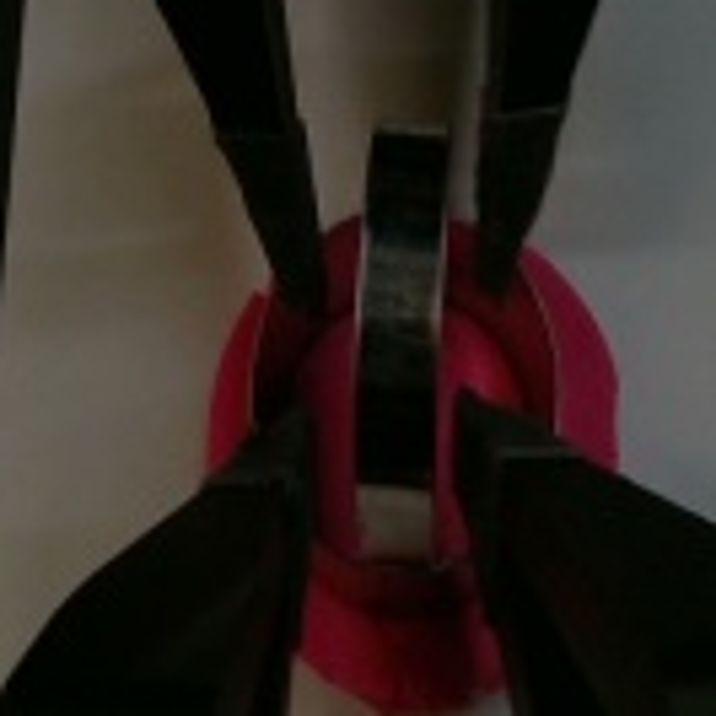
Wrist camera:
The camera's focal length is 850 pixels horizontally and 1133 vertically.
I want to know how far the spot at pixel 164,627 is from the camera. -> 8.2 cm
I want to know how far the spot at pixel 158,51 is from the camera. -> 22.8 cm
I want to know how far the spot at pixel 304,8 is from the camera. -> 22.5 cm
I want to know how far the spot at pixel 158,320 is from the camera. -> 20.9 cm
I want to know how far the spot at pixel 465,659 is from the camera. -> 15.1 cm
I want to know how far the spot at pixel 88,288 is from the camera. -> 21.4 cm
